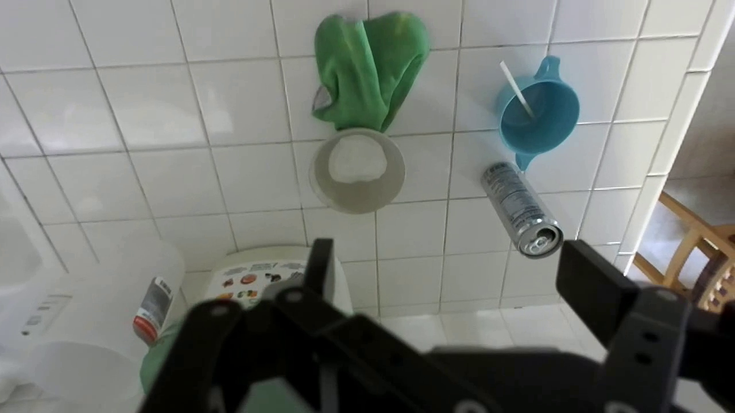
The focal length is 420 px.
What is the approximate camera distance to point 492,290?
2.532 ft

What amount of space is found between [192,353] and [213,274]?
58.7cm

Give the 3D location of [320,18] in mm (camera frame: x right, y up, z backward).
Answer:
(-58, 224, -499)

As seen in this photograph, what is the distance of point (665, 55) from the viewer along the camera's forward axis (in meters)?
0.547

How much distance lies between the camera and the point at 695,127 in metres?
1.601

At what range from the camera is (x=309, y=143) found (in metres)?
0.587

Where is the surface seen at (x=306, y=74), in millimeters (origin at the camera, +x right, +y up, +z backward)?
(-80, 168, -535)

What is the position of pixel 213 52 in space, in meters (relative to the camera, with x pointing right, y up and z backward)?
(-0.189, 0.189, -0.514)

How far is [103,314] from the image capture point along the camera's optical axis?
529 mm

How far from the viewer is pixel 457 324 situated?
2.543 feet

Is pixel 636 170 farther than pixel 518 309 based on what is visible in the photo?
No

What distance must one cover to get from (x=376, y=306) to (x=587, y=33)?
0.538 metres

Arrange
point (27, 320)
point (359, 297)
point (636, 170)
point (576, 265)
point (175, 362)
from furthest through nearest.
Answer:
point (359, 297) → point (636, 170) → point (27, 320) → point (576, 265) → point (175, 362)

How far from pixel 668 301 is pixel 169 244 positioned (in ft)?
2.250

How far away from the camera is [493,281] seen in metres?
0.759

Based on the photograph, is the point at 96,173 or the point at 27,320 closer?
the point at 27,320

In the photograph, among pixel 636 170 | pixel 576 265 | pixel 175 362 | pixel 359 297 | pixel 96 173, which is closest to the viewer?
pixel 175 362

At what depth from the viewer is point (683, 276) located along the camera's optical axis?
1.908 m

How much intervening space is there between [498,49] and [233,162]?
0.386 m

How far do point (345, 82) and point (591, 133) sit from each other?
360 millimetres

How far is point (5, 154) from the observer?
57.6 centimetres

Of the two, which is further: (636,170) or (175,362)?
(636,170)

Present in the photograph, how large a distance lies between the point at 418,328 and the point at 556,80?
483mm
